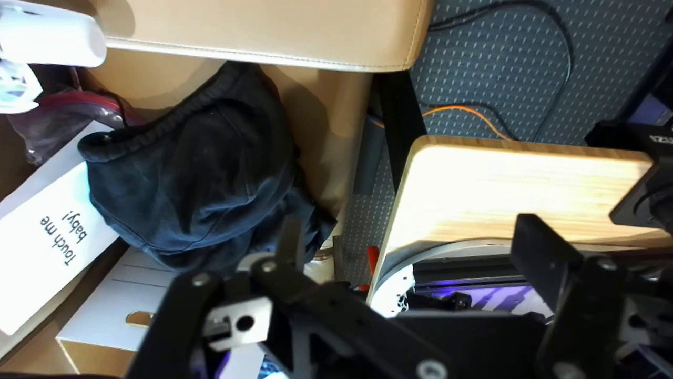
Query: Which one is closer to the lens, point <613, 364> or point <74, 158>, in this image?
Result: Point <613, 364>.
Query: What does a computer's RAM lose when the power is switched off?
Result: The data stored in it
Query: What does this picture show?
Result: It shows a view past a black gripper of a crumpled dark garment on a tan surface, beside a wooden board and some cables.
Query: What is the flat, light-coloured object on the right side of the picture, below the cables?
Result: A wooden board
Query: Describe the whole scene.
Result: A dark piece of clothing lies bunched up on a tan surface, with a white printed card and a white box nearby. On the right there is a light wooden board above a grey textured floor with black and orange cables. Black gripper parts reach in from the bottom of the picture.
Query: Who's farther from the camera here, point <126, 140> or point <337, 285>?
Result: Point <126, 140>.
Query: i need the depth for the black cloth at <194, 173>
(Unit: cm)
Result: 57.8 centimetres.
